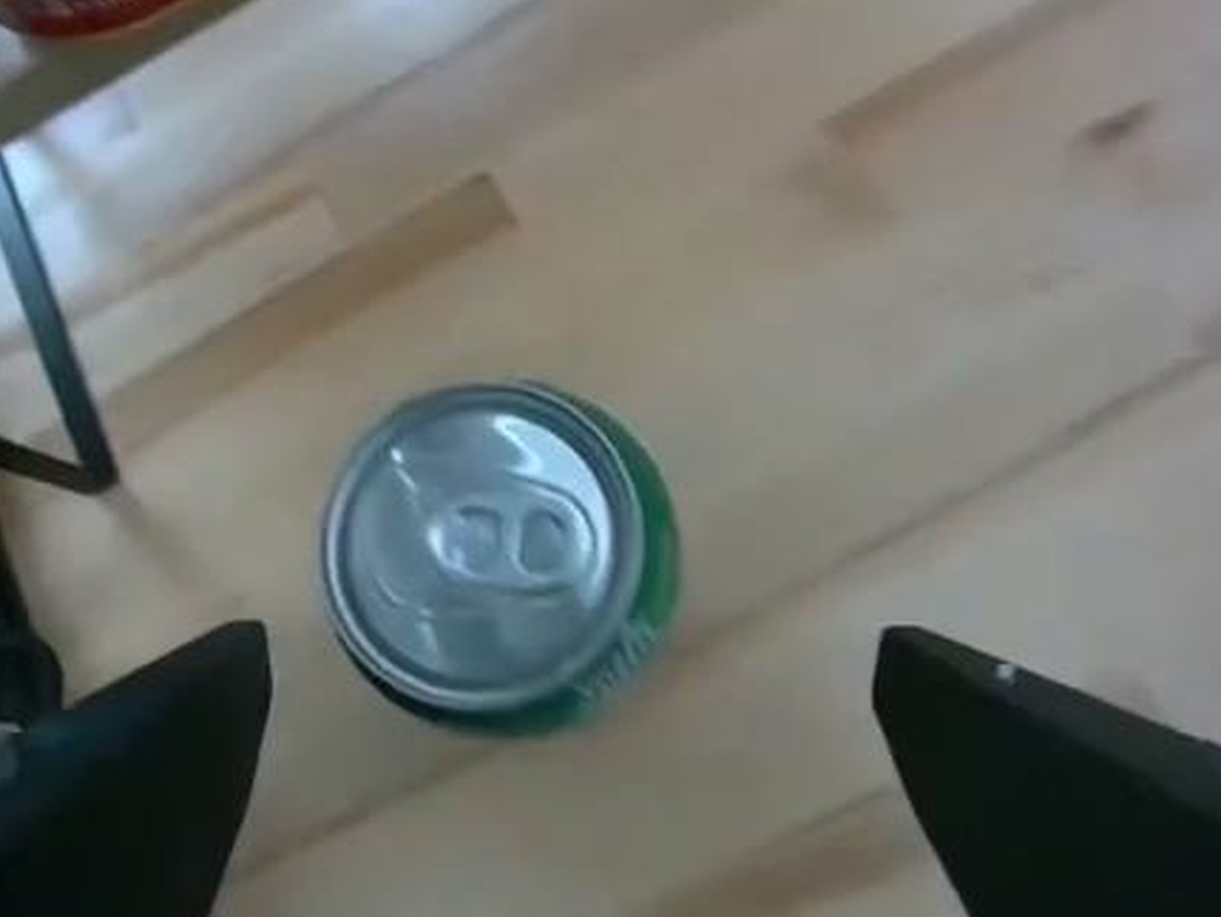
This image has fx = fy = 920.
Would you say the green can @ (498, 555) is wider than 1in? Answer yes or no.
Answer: yes
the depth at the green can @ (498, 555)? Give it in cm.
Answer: 14.8cm
